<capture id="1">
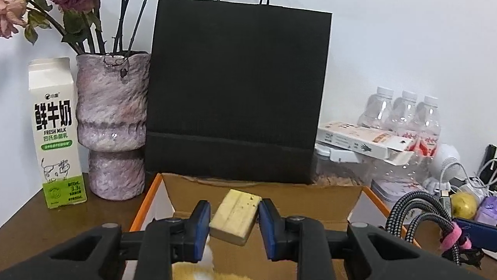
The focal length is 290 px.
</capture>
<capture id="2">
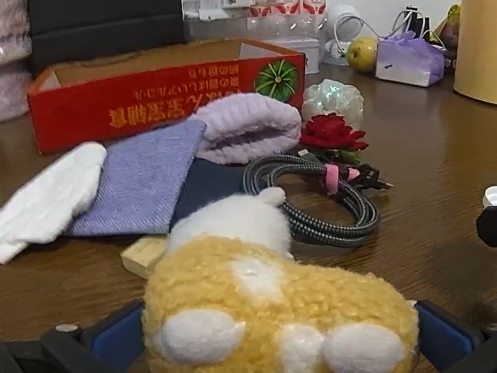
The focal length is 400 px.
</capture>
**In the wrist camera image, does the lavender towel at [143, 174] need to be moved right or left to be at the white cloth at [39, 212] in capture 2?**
Left.

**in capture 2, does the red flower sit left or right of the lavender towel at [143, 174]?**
Right.

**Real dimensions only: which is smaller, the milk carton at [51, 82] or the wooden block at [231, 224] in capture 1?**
The wooden block.

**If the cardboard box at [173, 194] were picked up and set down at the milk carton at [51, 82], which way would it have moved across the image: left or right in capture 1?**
Left.

